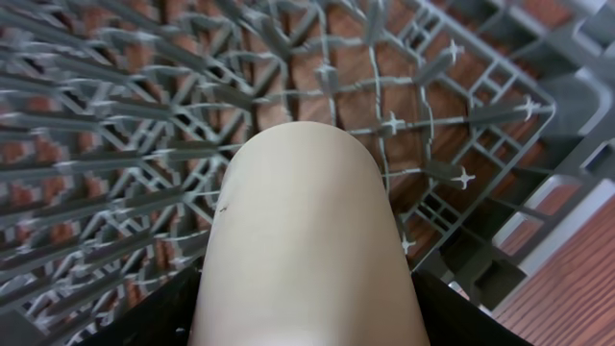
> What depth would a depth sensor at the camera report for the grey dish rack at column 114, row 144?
29.4 cm
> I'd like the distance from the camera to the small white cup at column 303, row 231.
7.2 cm
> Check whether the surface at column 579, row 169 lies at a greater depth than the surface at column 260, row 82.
no
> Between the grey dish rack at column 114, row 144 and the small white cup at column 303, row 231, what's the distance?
28.8 cm
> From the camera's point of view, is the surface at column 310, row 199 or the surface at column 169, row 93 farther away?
the surface at column 169, row 93
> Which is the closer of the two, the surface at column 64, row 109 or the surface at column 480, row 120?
the surface at column 480, row 120
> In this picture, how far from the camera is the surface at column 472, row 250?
21.4 cm
